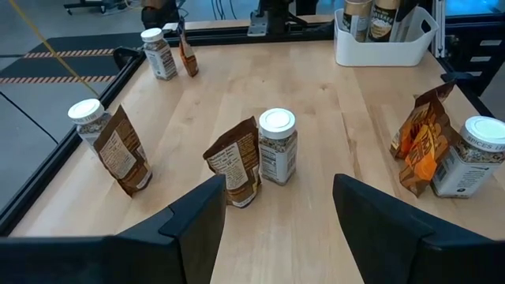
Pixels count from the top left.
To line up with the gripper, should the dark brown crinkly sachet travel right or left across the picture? right
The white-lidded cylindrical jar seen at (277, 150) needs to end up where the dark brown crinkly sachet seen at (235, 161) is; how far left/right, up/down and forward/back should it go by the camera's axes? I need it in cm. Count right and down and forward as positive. -5.1, 1.3, -1.4
